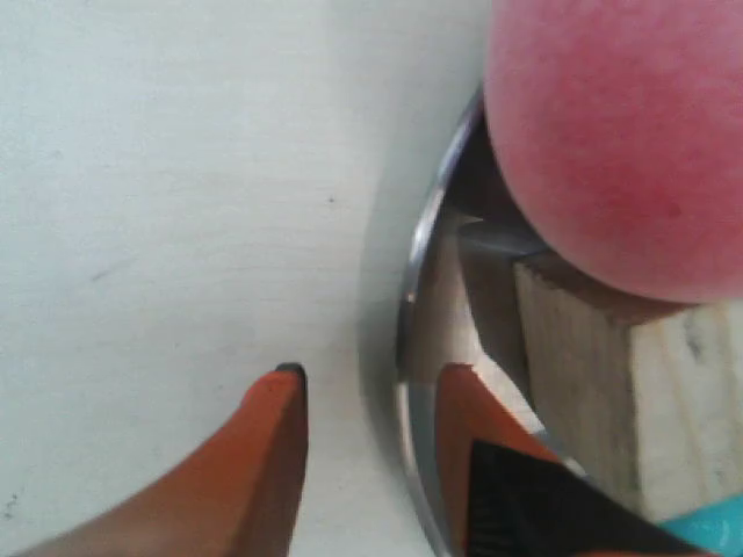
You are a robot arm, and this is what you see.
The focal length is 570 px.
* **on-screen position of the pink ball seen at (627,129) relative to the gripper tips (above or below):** Above.
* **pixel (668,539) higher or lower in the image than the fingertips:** Lower.
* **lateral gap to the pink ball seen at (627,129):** 3.7cm to the right.
